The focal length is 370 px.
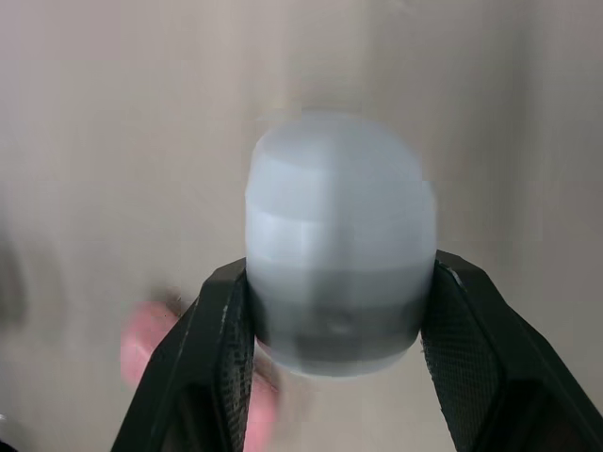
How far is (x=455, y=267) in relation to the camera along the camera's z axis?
77 mm

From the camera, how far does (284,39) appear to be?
14.0 cm

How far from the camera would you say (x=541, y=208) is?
10.9cm

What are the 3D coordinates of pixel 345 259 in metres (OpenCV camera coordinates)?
(0.008, 0.006, 0.070)

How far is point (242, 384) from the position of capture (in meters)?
0.074

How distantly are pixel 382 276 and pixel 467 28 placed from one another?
89 millimetres

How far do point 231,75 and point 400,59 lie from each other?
0.226 feet

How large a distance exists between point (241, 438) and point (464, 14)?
0.130 meters

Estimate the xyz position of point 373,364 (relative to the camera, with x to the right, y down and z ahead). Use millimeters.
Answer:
(15, 29, 78)

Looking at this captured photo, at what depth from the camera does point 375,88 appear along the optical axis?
5.00 inches

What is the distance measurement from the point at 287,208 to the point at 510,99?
8.2 cm

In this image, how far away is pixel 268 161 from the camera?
0.079 metres

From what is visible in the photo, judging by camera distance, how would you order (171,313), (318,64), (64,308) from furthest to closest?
(64,308)
(171,313)
(318,64)

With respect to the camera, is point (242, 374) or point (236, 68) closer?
point (242, 374)

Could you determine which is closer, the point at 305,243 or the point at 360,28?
the point at 305,243

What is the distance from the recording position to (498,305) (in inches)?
2.63

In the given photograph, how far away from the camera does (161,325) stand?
165 millimetres

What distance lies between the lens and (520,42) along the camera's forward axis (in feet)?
0.350

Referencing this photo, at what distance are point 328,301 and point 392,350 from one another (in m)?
0.019

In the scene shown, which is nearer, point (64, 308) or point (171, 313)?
point (171, 313)

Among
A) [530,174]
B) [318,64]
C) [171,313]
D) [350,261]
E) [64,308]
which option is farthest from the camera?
[64,308]

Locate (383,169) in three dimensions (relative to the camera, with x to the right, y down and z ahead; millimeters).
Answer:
(16, -12, 75)
